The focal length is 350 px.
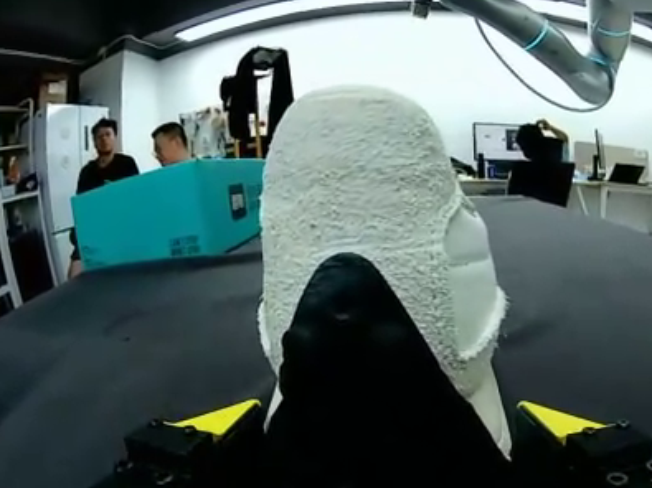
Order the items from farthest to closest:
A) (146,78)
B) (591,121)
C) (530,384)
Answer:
(146,78), (591,121), (530,384)

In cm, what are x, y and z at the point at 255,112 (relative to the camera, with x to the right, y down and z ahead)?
(-55.1, -96.7, 242.7)

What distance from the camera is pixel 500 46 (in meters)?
2.672

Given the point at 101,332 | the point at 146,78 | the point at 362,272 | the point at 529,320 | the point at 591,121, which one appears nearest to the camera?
the point at 362,272

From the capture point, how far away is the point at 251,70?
90.24 inches

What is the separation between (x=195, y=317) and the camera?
0.267m

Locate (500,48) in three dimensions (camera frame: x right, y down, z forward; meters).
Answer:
(1.565, -1.954, 2.676)

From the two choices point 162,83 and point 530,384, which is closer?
point 530,384

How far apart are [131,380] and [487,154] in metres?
3.159

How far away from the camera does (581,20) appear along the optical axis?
7.233 ft

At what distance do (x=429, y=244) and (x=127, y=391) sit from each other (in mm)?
183

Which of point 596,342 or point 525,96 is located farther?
point 525,96

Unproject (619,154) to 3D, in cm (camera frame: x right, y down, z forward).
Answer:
(287.0, -101.9, 250.3)

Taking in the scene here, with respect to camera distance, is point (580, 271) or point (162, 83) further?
point (162, 83)

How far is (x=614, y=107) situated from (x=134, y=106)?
4.996 meters

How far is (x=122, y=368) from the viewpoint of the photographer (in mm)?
191

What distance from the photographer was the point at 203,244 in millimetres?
461

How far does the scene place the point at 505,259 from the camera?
0.323 meters

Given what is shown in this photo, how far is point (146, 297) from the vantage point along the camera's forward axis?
1.104ft

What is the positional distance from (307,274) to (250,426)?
0.046 metres

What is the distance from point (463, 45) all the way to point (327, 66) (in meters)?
1.303

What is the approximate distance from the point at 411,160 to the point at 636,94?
14.005 ft

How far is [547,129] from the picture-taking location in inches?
69.28
